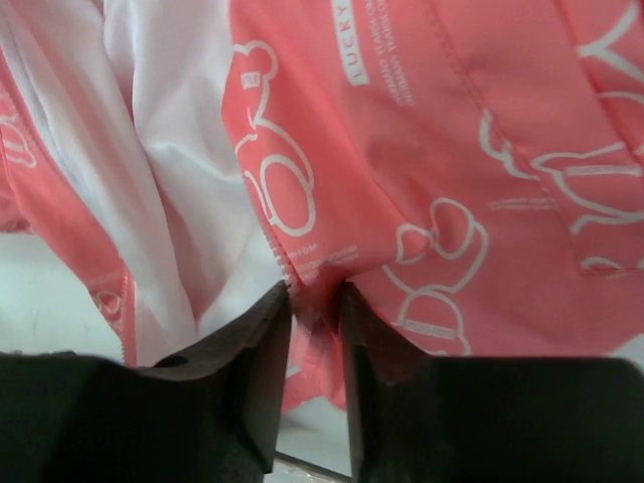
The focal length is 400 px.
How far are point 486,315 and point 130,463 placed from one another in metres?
0.137

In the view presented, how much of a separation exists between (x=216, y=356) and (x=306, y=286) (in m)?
0.074

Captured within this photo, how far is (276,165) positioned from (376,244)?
0.158ft

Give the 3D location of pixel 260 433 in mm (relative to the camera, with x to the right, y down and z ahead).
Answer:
(-16, 45, 91)

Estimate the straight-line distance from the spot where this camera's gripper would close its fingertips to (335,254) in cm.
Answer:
1.5

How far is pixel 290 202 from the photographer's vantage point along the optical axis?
14.8cm

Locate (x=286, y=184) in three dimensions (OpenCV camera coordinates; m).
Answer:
(-0.017, -0.020, 0.147)

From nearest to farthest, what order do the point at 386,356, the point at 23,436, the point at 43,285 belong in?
the point at 23,436
the point at 386,356
the point at 43,285

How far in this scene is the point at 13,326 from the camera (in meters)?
0.533

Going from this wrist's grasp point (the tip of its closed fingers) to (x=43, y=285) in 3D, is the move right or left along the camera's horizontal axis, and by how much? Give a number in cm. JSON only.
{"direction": "left", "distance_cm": 32.6}

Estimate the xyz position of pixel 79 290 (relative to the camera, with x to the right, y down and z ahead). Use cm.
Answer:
(-26.6, 5.5, 41.5)

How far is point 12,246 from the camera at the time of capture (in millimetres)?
455

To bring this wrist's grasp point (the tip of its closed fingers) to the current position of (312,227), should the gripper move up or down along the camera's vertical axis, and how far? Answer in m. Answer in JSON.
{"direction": "up", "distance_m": 0.023}

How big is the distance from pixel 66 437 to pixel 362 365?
5.0 centimetres

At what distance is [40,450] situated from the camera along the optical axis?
0.096 feet

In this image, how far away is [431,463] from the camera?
0.035m

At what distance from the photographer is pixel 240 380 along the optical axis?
0.236 ft

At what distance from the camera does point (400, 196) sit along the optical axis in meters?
0.148

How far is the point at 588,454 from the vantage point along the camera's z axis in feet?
0.095

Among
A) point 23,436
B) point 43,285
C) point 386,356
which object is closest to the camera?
point 23,436

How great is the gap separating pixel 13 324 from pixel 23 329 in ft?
0.074

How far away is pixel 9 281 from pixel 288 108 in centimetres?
52.7

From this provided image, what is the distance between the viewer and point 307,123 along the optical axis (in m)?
0.151

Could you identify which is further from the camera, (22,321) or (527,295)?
(22,321)

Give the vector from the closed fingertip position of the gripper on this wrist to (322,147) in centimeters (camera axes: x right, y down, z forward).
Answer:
(0.3, -5.4, 0.1)

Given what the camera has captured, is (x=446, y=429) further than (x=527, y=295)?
No

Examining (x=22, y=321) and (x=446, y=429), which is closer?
(x=446, y=429)
